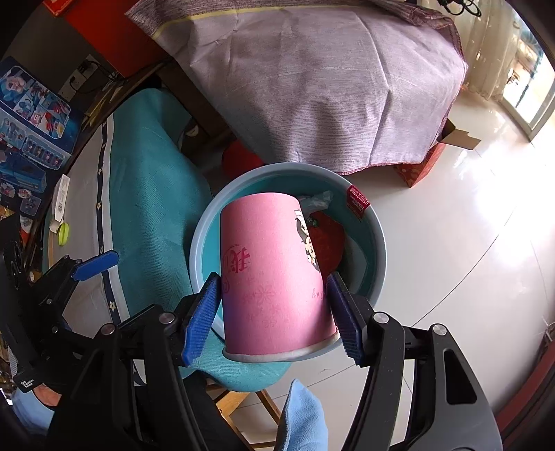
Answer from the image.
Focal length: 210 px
Would the robot find the pink paper cup @ (278,317) narrow enough for its fingers, which open to 2 centimeters?
no

in the photo, does the pink paper cup @ (278,317) have to go down or up to get to the mauve woven cloth @ (346,86)?
up

Look at the mauve woven cloth @ (346,86). Is the pink paper cup @ (278,317) closer to the camera than that, or farther?
closer

